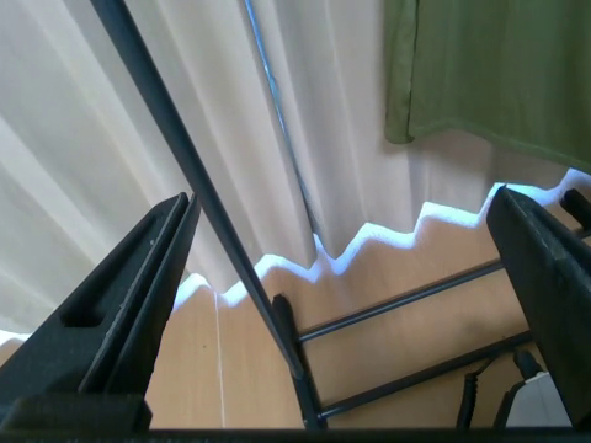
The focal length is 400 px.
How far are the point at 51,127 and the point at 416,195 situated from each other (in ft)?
2.10

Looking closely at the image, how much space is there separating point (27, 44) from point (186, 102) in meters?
0.19

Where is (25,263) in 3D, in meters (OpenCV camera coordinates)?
(-0.539, 0.085, 0.816)

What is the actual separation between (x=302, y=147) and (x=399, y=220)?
325 mm

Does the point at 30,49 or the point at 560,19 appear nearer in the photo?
the point at 560,19

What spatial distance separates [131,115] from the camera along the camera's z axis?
22.92 inches

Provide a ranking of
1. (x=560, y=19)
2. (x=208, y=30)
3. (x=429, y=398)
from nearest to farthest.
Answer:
(x=560, y=19) < (x=208, y=30) < (x=429, y=398)

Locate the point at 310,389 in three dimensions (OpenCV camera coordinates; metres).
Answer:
(0.030, 0.330, 0.783)

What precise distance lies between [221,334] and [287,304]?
0.551 ft

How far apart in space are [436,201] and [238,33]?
575 mm

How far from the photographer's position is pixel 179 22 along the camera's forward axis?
49.8 cm

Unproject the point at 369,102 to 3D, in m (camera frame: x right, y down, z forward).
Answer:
(0.117, -0.187, 0.626)

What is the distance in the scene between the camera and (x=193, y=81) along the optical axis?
0.57 meters

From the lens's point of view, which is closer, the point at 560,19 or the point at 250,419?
the point at 560,19

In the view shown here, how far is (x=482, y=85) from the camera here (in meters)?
0.47

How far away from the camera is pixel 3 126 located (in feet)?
1.90

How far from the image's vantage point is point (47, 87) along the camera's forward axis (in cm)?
53.5

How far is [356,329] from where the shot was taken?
854 millimetres

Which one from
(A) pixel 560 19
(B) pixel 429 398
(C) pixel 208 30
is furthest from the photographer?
(B) pixel 429 398

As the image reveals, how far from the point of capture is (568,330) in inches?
4.49

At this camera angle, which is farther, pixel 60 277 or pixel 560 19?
pixel 60 277

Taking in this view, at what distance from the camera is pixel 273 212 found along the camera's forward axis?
752 mm

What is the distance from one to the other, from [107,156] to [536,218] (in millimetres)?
621
